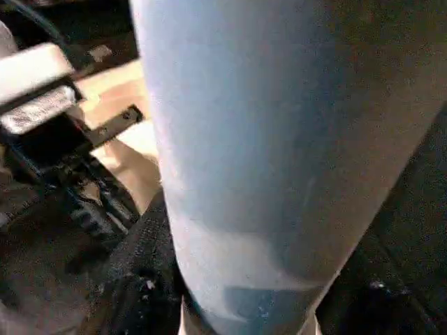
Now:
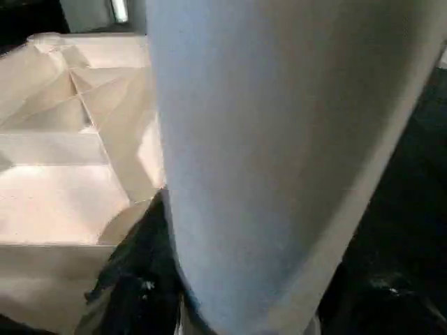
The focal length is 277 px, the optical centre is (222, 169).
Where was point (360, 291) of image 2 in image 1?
on the gripper
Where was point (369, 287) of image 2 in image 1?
on the gripper
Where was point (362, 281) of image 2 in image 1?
on the gripper
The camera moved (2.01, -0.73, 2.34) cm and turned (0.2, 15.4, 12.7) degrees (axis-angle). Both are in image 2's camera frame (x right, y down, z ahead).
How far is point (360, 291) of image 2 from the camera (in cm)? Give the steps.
Match in image 1: it moves with the camera, so can't triangulate
Depth by eye: about 6.7 cm
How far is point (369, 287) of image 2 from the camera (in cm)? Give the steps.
Match in image 1: it moves with the camera, so can't triangulate
Depth by eye: about 6.5 cm
